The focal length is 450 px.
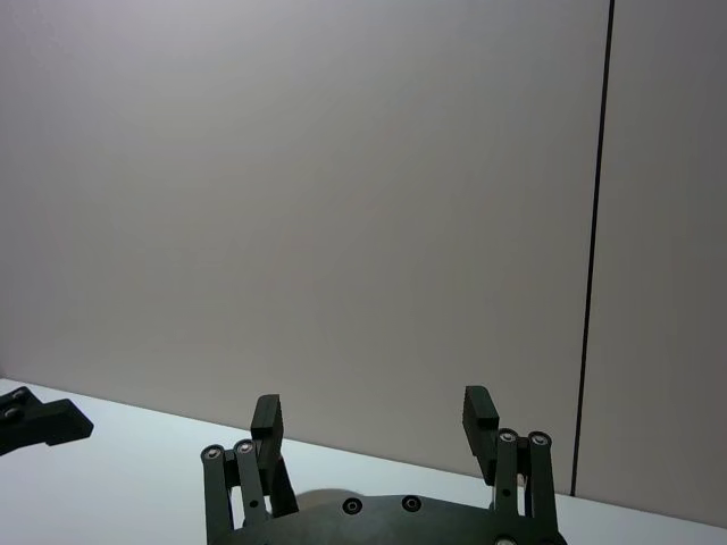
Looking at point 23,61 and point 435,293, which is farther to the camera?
point 23,61

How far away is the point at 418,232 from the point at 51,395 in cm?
67.4

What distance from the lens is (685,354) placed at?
16.82 inches

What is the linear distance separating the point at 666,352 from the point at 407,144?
13.21 inches

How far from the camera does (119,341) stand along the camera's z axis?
2.296ft

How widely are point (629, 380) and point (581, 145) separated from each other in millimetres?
241

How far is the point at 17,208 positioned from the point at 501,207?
75.7cm

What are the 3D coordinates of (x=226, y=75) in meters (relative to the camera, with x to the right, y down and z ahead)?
(-0.166, -0.245, 0.551)

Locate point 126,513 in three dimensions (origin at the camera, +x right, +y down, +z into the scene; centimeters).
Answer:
(-24.7, 25.5, 46.8)

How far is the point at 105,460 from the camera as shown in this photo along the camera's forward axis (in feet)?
1.829

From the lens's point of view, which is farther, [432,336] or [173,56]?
[173,56]

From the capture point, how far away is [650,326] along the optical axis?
434 millimetres

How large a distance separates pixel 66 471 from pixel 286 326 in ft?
1.031

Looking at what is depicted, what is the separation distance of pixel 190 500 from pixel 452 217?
422 millimetres

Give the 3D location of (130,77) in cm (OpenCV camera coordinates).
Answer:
(-31.1, -26.4, 59.8)

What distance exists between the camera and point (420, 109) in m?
0.479

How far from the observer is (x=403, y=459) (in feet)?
1.832

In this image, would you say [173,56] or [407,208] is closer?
[407,208]

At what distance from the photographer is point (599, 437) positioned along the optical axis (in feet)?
1.545

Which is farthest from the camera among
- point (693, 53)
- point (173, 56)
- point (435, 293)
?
point (173, 56)

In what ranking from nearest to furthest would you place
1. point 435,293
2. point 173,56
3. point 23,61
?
point 435,293 → point 173,56 → point 23,61

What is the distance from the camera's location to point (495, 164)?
1.512 feet

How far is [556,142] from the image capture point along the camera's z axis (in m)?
0.437
